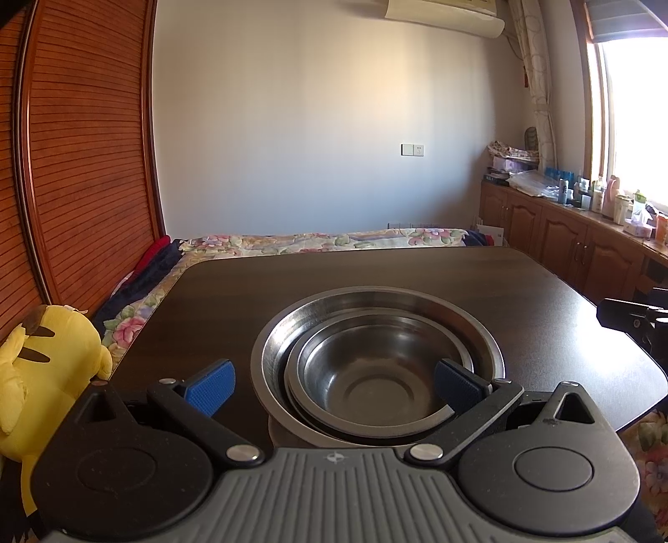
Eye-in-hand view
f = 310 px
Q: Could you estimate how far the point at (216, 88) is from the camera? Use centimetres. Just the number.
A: 171.1
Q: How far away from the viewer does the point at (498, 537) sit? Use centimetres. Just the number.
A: 3.6
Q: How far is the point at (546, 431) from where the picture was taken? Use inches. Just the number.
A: 2.4
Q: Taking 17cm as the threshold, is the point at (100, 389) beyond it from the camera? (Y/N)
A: N
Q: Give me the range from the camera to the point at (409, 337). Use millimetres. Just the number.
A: 255
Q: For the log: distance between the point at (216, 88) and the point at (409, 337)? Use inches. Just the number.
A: 88.3
